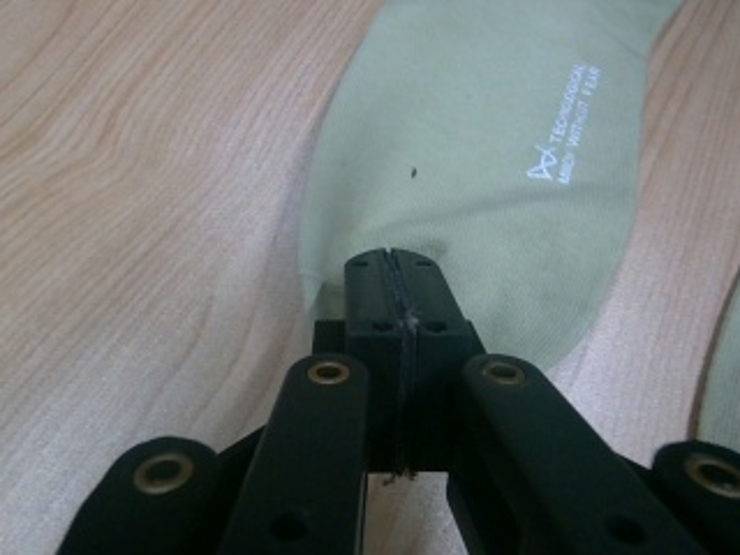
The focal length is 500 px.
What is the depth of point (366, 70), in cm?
13.5
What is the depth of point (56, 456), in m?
0.100
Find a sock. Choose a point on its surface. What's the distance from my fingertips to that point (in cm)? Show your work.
Where the fingertips would meet: at (382, 311), depth ≈ 11.4 cm
Sock: at (477, 156), depth ≈ 12.7 cm
Forward = object depth - fingertip depth = 12.7 - 11.4 = 1.3 cm
Right of the fingertips ≈ 2.5 cm
Down from the fingertips ≈ -3.8 cm
Total distance = √(forward² + right² + down²) = √(1.3² + 2.5² + (-3.8)²) = 4.7 cm
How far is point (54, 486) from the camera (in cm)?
9.8
